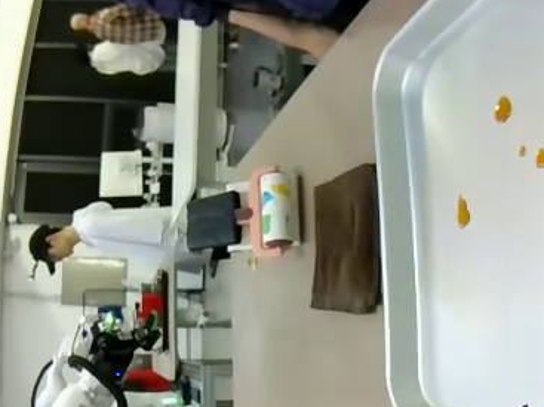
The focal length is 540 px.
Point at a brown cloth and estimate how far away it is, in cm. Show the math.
Location: (347, 278)
Endpoints: (346, 173), (346, 311)
Span in pixels = 311 - 173 = 138 px
Real span ≈ 15.8 cm
Distance from the camera = focal length · real span / span in pixels = 540 · 15.8 / 138 = 61.8 cm
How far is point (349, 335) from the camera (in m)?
0.615
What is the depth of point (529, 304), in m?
0.334
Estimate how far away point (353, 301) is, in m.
0.578
